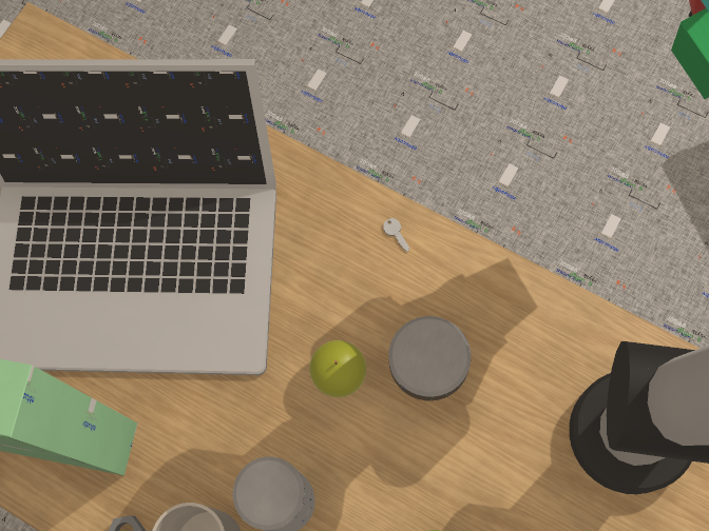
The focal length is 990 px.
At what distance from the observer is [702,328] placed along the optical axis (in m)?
1.820

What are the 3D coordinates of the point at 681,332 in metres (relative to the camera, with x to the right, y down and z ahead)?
(0.599, 0.123, 1.819)

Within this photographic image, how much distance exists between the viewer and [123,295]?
1.079 metres

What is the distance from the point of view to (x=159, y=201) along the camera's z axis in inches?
43.64

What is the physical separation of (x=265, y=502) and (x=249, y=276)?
274 mm

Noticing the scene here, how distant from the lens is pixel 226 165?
3.528 feet

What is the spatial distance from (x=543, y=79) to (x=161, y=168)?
1.111m

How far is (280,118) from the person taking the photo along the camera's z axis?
1989 millimetres

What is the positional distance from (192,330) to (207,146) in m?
0.198

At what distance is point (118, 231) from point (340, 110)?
0.958 m

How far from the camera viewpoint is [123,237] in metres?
1.098

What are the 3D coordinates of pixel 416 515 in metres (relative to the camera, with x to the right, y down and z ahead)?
(0.063, 0.255, 1.006)

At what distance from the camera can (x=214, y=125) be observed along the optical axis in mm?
1021

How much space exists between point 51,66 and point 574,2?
1353 mm

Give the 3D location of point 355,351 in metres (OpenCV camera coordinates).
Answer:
(0.000, 0.088, 1.013)

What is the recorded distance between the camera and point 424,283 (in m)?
1.078

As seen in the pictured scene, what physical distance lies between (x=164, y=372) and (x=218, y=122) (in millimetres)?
273

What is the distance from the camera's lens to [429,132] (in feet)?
6.441
